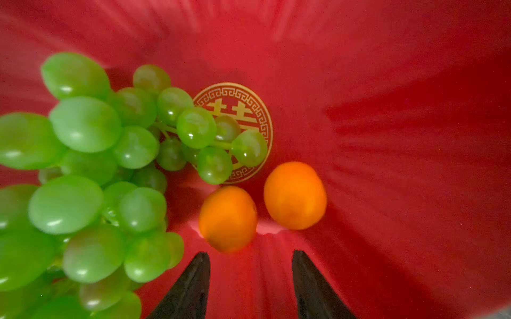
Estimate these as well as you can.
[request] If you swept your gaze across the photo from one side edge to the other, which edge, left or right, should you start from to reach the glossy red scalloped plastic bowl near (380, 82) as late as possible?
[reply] left
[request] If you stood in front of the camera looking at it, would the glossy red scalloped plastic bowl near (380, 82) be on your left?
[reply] yes
